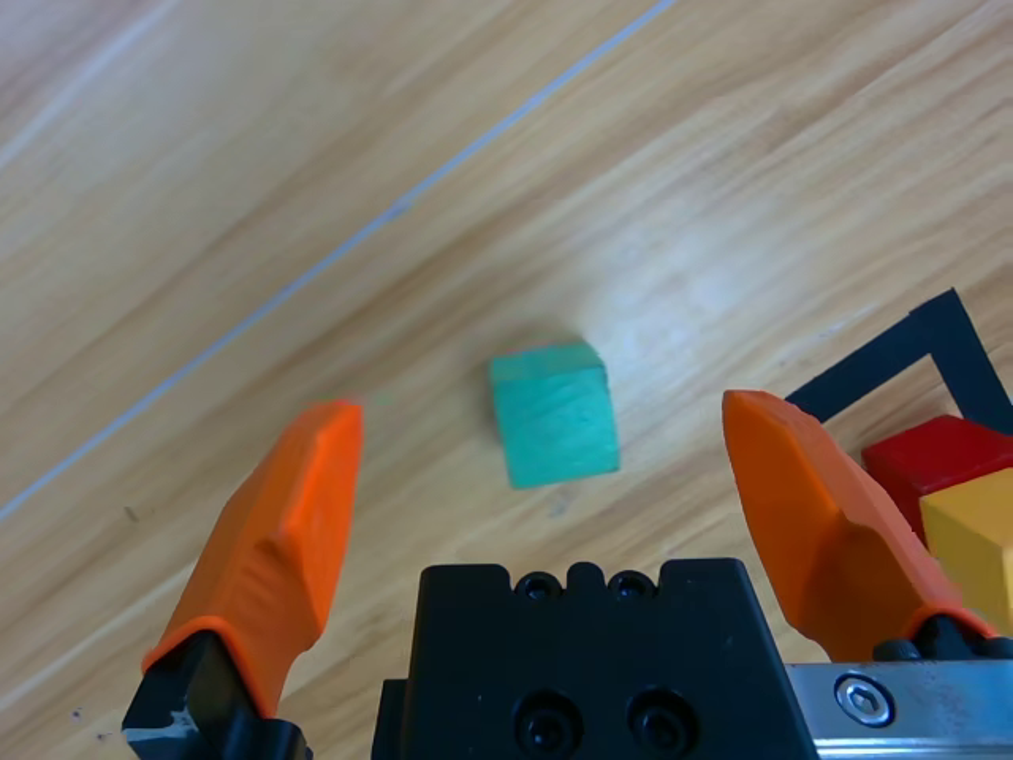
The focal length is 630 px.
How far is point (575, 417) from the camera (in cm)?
21.7
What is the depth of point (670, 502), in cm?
27.1
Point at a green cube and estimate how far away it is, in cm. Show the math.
Position in the image: (551, 415)
Opposite edges: (541, 349), (568, 481)
Span in the image = √((568 - 541)² + (481 - 349)²) = 135 px
True span ≈ 5.1 cm
Distance from the camera = focal length × true span / span in the image = 630 × 5.1 / 135 = 23.8 cm
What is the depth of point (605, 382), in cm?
21.4
